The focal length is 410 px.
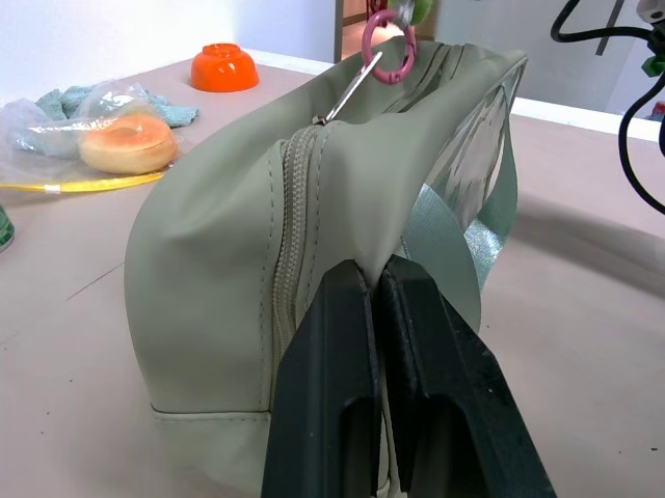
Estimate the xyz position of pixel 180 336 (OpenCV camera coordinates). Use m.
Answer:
(-0.045, 0.026, 0.119)

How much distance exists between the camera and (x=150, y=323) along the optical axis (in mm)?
119

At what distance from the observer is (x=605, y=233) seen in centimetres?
34.6

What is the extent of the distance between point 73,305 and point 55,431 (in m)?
0.091

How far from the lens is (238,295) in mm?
115

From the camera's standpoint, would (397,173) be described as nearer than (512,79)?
Yes

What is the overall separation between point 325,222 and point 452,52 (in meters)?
0.134

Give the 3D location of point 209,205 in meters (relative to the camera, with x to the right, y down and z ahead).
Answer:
(-0.035, -0.012, 0.115)

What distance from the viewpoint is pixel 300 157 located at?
0.104 metres

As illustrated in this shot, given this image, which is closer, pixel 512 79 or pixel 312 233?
pixel 312 233

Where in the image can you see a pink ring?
[387, 32]

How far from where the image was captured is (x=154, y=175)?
0.389 m

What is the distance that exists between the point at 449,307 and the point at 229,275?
0.064 meters

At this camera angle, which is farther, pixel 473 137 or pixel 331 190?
pixel 473 137

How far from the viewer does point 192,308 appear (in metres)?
0.117

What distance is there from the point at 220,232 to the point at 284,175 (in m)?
0.023

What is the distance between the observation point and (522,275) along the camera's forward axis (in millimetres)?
301

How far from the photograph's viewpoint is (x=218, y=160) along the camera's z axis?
0.408ft
